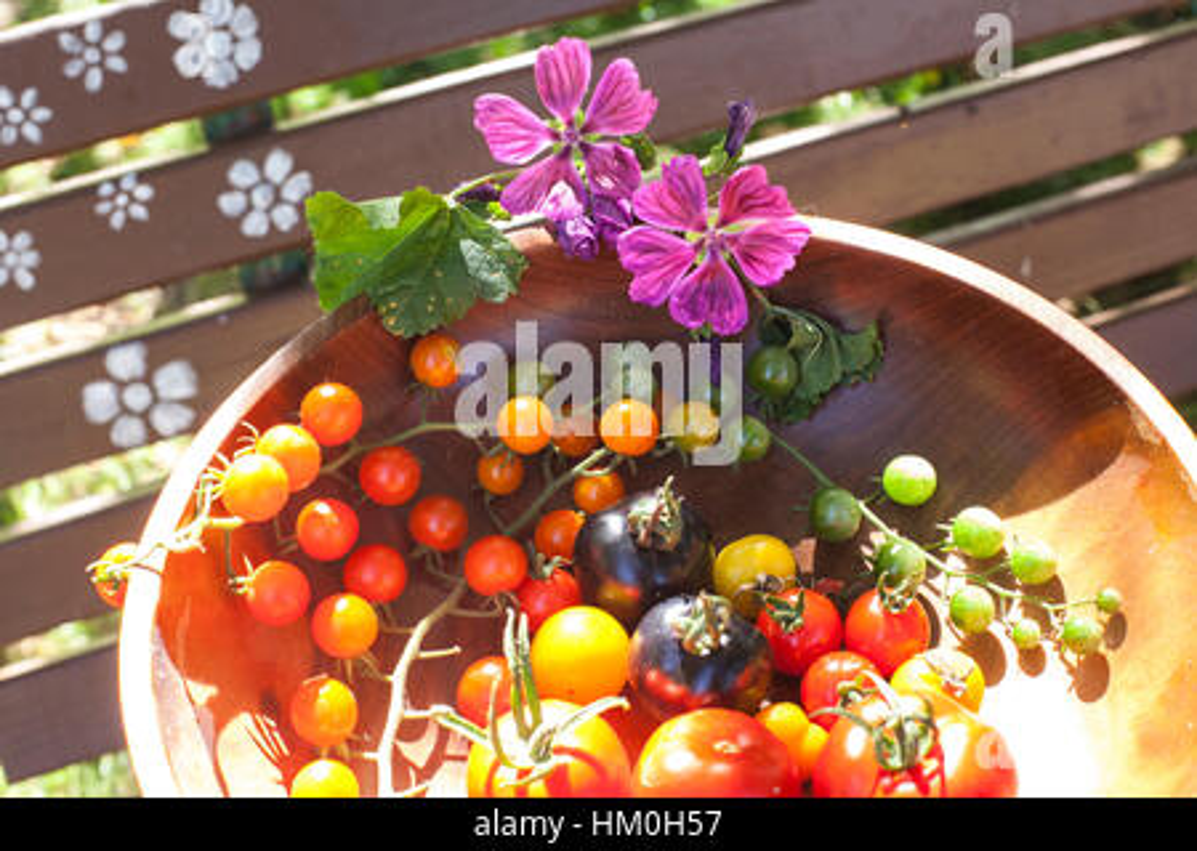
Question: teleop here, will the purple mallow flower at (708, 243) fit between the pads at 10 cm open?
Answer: yes

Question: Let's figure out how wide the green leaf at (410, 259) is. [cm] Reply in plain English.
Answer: Approximately 6.5 cm.

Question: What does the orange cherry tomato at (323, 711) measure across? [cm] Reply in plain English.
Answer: Best guess: 1.9 cm.

